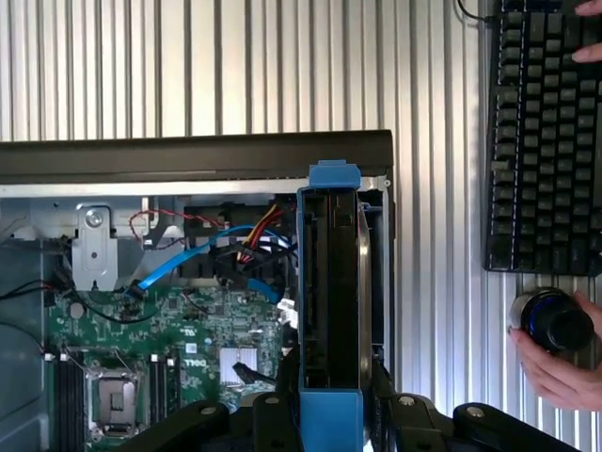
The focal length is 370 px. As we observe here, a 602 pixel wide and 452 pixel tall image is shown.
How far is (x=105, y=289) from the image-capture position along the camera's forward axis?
374mm

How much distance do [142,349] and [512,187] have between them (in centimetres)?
47.8

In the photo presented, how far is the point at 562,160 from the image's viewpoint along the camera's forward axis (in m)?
0.402

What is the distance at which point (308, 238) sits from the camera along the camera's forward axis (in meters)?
0.122

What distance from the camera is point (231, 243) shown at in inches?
14.35

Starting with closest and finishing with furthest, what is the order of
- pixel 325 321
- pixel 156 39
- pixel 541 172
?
pixel 325 321 → pixel 541 172 → pixel 156 39

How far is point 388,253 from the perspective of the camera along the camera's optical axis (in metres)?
0.283

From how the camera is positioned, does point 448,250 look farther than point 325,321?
Yes

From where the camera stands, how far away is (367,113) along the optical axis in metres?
0.455

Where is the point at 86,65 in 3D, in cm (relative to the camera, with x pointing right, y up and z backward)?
(-28.6, 22.0, -48.9)

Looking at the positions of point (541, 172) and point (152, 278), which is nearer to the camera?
point (152, 278)

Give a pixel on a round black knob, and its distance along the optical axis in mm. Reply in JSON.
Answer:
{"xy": [555, 321], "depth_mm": 380}

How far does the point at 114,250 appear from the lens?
0.375 meters

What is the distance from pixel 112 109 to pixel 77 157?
0.699ft

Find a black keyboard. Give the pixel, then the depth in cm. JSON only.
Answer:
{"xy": [546, 141], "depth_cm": 40.6}

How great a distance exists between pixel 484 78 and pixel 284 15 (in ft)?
0.848

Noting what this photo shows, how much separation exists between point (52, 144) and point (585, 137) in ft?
1.743

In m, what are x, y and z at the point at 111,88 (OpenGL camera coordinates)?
(-0.249, 0.187, -0.483)

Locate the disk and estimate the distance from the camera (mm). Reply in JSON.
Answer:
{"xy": [329, 283], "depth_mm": 119}

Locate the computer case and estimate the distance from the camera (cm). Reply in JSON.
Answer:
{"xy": [189, 155], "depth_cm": 29.7}

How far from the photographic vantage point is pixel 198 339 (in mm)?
451

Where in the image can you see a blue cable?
(172, 265)
